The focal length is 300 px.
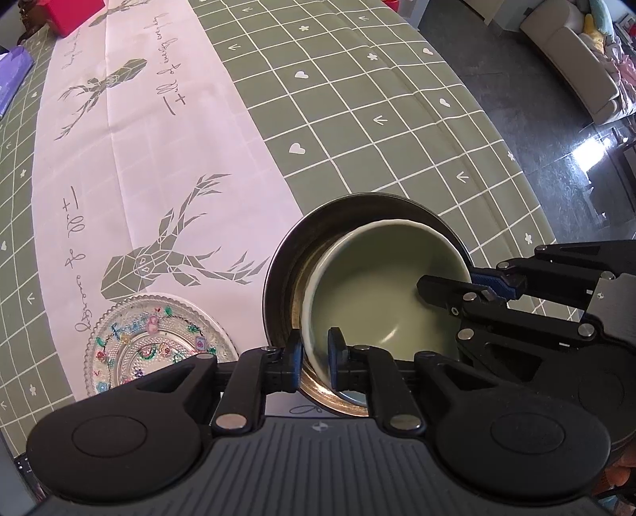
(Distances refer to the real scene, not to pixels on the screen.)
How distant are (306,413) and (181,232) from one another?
192 mm

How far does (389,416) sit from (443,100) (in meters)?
0.367

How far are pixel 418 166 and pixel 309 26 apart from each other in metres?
0.257

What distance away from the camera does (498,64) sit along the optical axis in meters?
1.345

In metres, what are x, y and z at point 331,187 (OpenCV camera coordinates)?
(0.011, -0.071, 0.266)

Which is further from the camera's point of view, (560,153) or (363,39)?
(560,153)

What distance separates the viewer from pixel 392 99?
0.294 meters

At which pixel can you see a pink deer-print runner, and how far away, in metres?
(131, 139), 0.258 metres

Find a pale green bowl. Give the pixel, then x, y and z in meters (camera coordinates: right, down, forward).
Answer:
(381, 293), at (0.035, 0.016, 0.162)

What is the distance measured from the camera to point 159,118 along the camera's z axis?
0.870 ft

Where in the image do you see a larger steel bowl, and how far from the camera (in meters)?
[302,254], 0.149 meters

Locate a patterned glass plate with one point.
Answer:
(147, 341)

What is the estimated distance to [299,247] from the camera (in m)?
0.148

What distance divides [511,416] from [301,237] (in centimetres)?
12.1

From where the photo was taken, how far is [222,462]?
0.047 m

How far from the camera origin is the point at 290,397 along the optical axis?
0.748 ft

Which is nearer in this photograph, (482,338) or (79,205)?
(482,338)

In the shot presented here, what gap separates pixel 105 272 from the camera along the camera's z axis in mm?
231

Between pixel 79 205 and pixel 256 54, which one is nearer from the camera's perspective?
pixel 79 205

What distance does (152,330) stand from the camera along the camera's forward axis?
0.692 feet

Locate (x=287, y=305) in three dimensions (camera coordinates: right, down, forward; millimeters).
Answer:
(-16, 20, 144)
